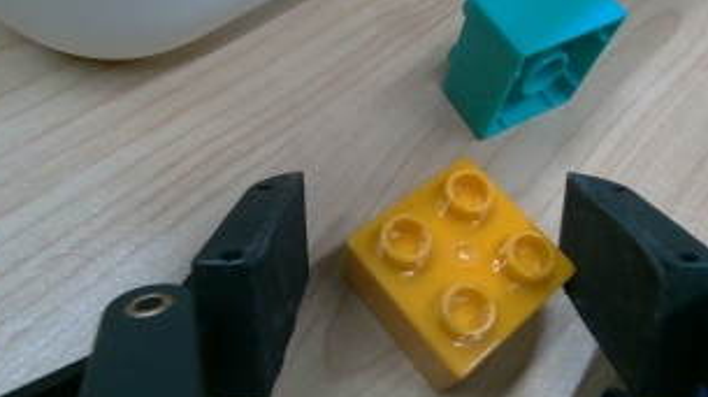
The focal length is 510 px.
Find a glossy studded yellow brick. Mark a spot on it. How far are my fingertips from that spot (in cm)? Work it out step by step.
Where the fingertips would meet: pixel (428, 217), depth ≈ 11.4 cm
Glossy studded yellow brick: pixel (458, 272), depth ≈ 9.2 cm
Ahead = object depth − fingertip depth = 9.2 − 11.4 = -2.2 cm
Right of the fingertips ≈ 0.4 cm
Down from the fingertips ≈ 0.9 cm
Straight-line distance = √(ahead² + right² + down²) = √((-2.2)² + 0.4² + 0.9²) = 2.4 cm
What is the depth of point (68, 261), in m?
0.103
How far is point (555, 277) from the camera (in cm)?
8.5
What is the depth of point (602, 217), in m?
0.080
